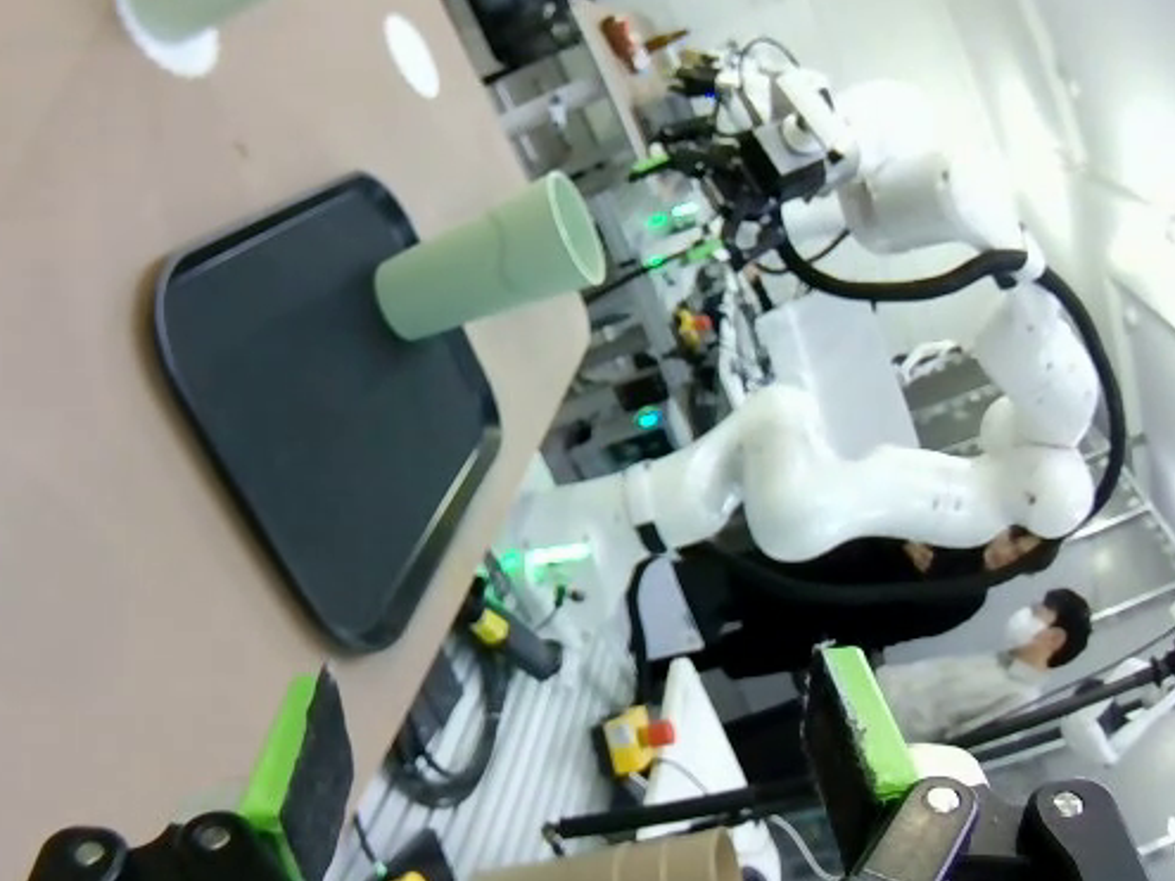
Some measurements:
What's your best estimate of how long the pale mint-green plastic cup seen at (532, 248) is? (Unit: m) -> It's 0.177 m long.
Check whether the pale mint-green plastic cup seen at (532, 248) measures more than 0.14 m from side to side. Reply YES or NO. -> NO
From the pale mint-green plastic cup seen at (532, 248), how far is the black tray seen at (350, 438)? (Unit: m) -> The distance is about 0.179 m.
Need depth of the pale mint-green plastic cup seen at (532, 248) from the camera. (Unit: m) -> Estimated at 0.593 m.
